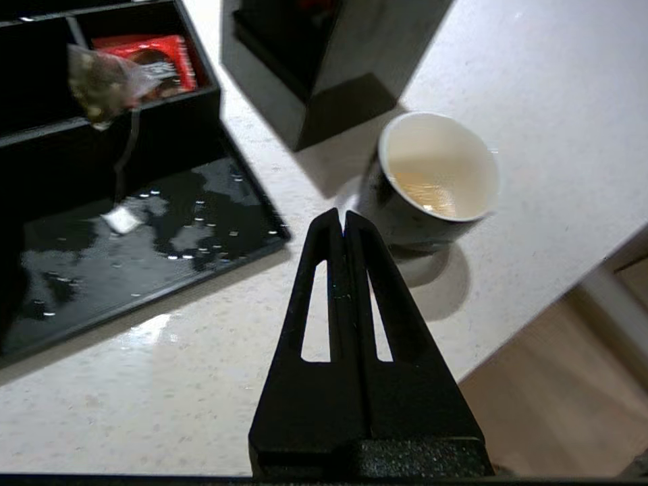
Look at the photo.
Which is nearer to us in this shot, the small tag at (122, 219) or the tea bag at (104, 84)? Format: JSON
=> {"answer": "tea bag"}
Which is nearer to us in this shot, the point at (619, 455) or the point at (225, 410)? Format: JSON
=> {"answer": "point at (225, 410)"}
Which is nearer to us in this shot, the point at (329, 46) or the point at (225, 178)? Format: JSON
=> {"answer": "point at (329, 46)"}
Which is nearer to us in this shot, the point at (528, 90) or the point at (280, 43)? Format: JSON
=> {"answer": "point at (280, 43)"}
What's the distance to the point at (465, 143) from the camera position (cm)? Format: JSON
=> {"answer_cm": 33.3}
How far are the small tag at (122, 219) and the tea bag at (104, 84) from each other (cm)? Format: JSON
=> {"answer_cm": 9.5}
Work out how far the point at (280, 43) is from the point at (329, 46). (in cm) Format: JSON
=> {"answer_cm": 5.5}
